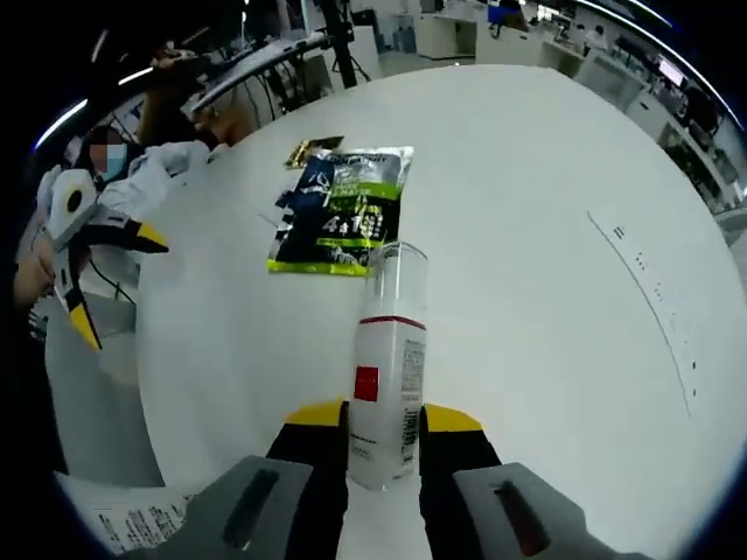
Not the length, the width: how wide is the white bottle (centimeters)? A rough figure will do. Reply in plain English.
Close to 3 cm.
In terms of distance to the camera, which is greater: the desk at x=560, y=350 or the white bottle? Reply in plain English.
The desk is farther.
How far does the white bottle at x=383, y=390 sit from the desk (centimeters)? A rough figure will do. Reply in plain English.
Looks like 14 cm.
